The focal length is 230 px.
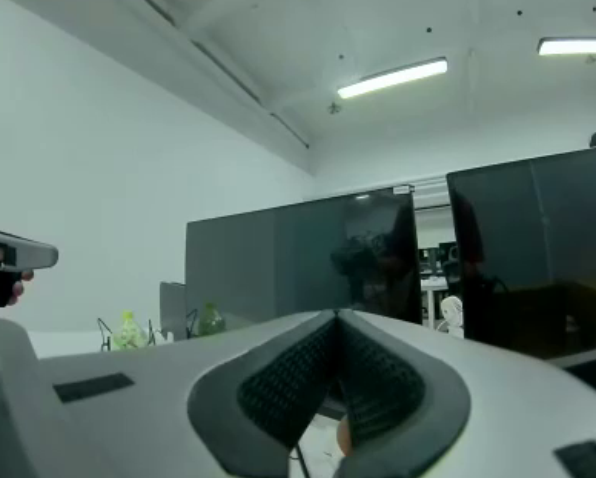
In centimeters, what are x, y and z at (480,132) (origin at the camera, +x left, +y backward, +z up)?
(-253.5, -240.5, 142.4)

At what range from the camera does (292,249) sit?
40.3 centimetres

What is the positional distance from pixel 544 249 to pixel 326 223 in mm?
297

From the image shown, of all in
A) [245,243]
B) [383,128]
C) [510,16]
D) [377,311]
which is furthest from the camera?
[383,128]

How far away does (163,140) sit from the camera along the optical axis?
1.760m

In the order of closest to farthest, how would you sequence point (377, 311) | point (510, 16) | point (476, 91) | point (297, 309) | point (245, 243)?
point (377, 311) → point (297, 309) → point (245, 243) → point (510, 16) → point (476, 91)

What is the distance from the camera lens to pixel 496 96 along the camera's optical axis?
2.158 m

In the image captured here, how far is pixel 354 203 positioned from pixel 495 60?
131.69 inches

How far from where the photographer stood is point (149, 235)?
5.520ft

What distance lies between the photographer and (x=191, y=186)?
2.002 metres

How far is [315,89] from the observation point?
2.594m

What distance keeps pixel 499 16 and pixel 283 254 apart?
3206 mm

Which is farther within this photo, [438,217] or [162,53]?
[438,217]

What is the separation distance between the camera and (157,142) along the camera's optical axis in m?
1.713

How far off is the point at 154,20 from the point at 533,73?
15.078ft

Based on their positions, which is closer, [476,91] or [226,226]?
[226,226]

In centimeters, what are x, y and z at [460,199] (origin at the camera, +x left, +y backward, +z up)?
(-18.9, -22.9, 4.2)

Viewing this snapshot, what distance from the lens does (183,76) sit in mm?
2058

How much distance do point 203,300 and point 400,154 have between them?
11.084ft

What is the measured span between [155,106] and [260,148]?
1.381 metres

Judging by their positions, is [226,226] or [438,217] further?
[438,217]

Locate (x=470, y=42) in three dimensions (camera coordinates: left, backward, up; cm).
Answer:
(-179.1, -147.9, 205.5)

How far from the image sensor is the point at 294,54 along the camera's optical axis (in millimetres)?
2287
